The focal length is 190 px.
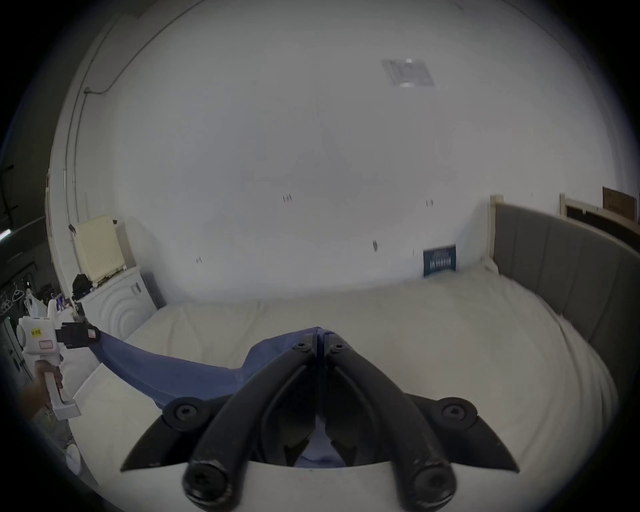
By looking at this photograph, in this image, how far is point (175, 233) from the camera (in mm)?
955

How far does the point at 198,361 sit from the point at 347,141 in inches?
40.23

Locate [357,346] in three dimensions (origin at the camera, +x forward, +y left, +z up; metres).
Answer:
(0.502, -0.109, -0.262)

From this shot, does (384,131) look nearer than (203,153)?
Yes

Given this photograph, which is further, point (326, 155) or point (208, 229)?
point (208, 229)

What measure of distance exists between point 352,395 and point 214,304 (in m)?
1.097

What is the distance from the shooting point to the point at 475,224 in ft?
2.292

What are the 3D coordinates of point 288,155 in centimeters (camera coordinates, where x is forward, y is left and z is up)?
(73.5, 13.4, 43.4)

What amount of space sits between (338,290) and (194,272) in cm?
89.3

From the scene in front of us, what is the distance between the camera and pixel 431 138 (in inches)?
24.31

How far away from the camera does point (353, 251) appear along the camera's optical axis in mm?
837

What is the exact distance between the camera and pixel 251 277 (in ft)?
3.141

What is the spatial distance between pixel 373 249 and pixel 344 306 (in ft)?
0.940

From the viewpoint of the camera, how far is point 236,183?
31.72 inches

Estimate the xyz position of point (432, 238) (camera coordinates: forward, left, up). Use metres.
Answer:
(0.761, -0.512, 0.081)

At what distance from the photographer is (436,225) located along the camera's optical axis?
0.739m

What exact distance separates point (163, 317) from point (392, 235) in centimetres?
136.8

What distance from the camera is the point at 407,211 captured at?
743 millimetres

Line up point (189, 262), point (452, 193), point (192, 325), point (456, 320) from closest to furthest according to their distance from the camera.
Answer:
point (456, 320), point (452, 193), point (192, 325), point (189, 262)

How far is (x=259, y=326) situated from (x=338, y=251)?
46.5cm

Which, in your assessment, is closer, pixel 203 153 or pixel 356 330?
pixel 356 330

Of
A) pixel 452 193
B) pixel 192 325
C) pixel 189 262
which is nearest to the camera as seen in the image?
pixel 452 193

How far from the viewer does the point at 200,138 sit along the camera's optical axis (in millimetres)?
745
